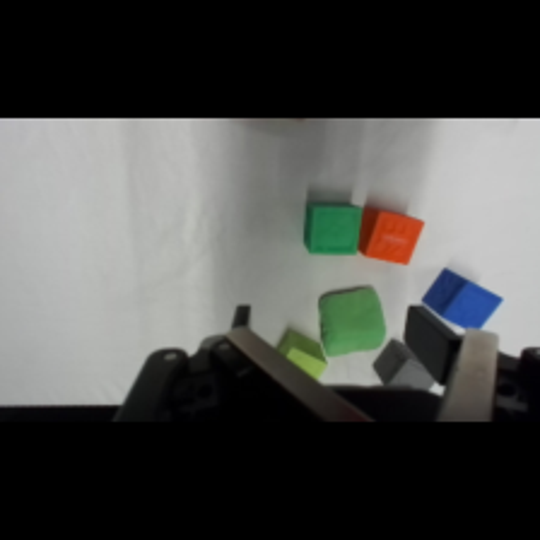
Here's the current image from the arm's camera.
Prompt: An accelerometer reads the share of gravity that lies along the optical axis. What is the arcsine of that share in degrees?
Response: about 72°

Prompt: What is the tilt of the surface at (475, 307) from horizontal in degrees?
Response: about 4°

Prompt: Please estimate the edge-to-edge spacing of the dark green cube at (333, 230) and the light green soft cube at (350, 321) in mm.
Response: about 71 millimeters

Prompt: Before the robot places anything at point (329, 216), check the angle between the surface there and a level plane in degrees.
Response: about 4°

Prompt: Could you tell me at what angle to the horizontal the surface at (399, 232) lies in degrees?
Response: about 2°

